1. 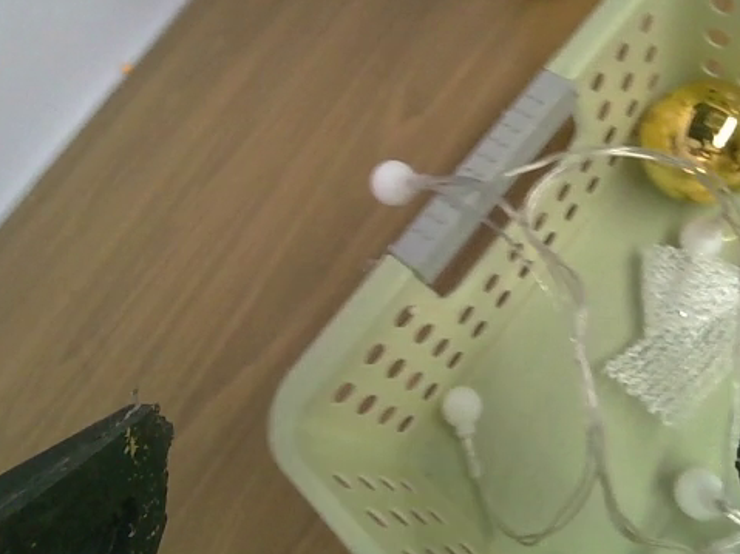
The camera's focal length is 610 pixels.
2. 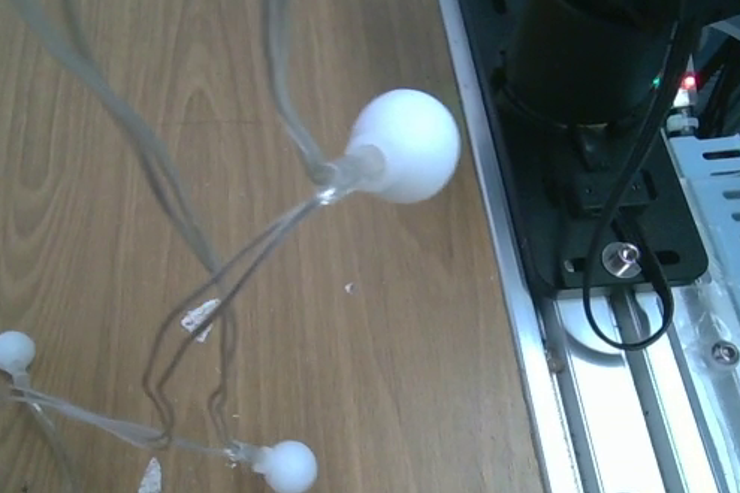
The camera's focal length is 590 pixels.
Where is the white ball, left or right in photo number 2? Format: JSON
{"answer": "left"}
